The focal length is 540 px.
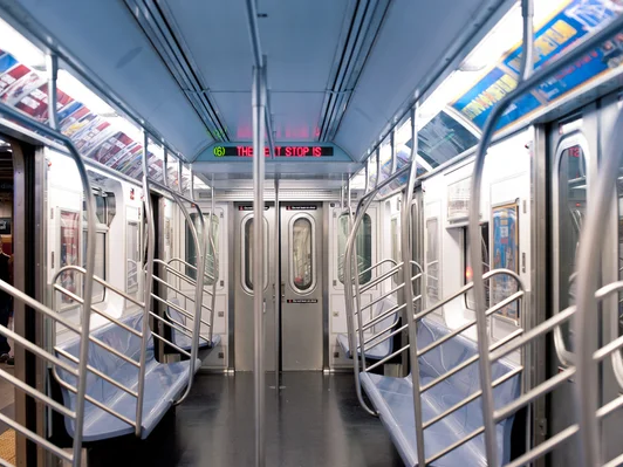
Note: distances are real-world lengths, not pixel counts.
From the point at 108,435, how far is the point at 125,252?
2562 mm

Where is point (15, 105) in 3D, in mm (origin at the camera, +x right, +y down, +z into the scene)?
(-1772, -765, 3268)

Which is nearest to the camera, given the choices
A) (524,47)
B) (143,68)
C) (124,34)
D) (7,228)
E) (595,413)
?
(595,413)

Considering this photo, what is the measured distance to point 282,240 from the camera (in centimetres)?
787

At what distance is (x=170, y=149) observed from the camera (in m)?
4.35

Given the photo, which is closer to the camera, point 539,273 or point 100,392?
point 539,273

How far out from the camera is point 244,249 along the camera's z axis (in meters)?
7.84

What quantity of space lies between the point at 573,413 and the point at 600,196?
197 cm

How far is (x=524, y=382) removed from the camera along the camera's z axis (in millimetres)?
3012

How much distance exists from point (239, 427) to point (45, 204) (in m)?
3.02

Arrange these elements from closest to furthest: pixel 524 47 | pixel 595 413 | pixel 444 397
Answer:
pixel 595 413 < pixel 524 47 < pixel 444 397

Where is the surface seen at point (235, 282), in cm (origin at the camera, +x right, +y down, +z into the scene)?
(-109, 71, 786)

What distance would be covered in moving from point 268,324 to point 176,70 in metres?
5.05

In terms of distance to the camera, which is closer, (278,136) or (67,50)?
(67,50)

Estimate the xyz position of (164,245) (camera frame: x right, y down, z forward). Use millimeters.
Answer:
(-1853, 148, 6853)

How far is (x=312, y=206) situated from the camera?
790 centimetres

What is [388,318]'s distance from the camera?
6.89 meters

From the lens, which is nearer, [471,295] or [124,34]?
[124,34]

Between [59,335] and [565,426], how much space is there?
129 inches

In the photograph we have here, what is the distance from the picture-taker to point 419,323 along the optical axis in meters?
5.42

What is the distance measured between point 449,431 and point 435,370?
0.91 m

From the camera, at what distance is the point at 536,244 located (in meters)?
2.96

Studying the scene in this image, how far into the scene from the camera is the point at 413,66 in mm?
2827
